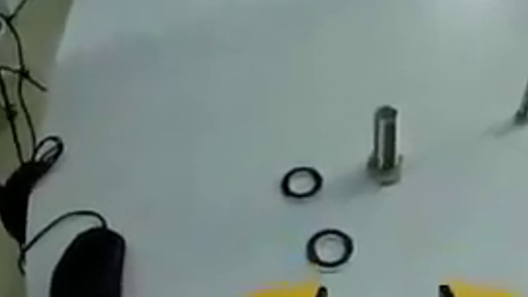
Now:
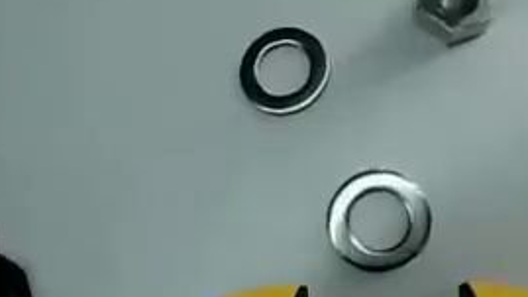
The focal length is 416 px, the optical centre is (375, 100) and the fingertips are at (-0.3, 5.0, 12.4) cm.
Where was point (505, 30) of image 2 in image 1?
[413, 181]
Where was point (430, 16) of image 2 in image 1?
[373, 169]
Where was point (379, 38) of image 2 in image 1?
[350, 175]
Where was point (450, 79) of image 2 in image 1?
[378, 199]
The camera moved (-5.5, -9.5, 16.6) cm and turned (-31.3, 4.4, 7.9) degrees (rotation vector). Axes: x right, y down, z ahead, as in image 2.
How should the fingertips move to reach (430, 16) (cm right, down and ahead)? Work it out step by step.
In image 1: (373, 169)
Lens distortion: small
Without the rotation = (373, 169) rotated by (31.3, -4.4, -7.9) degrees = (333, -65)
Shift in x = 333 - 430 = -97 px
Pixels from centre = 333 - 375 = -42 px
Depth = (focal length · move right - pixels from centre · move ahead) / shift = (416 · (-5.5) - (-42) · 16.6) / (-97) = (-2288 - (-697.2)) / (-97) = -1590.8 / (-97) = 16.4 cm
Right of the camera = (x - centre x) · depth / focal length = (430 - 375) · 16.4 / 416 = 2.2 cm
Down from the camera = (y - centre y) · depth / focal length = (16 - 100) · 16.4 / 416 = -3.3 cm
Offset = (right, down, depth) - fingertips = (2.2, -3.3, 16.4) - (-0.3, 5.0, 12.4) = (2.5, -8.3, 4.0) cm
Between the fingers? no
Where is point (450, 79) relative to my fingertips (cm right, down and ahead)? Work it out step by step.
In image 1: (378, 199)
Lens distortion: small
Without the rotation = (378, 199) rotated by (31.3, -4.4, -7.9) degrees = (343, -33)
Shift in y = -33 - 79 = -112 px
Pixels from centre = -33 - 100 = -133 px
Depth = (focal length · move down - pixels from centre · move ahead) / shift = (416 · (-9.5) - (-133) · 16.6) / (-112) = (-3952 - (-2207.8)) / (-112) = -1744.2 / (-112) = 15.6 cm
Right of the camera = (x - centre x) · depth / focal length = (450 - 375) · 15.6 / 416 = 2.8 cm
Down from the camera = (y - centre y) · depth / focal length = (79 - 100) · 15.6 / 416 = -0.8 cm
Offset = (right, down, depth) - fingertips = (2.8, -0.8, 15.6) - (-0.3, 5.0, 12.4) = (3.1, -5.8, 3.2) cm
Between the fingers? no
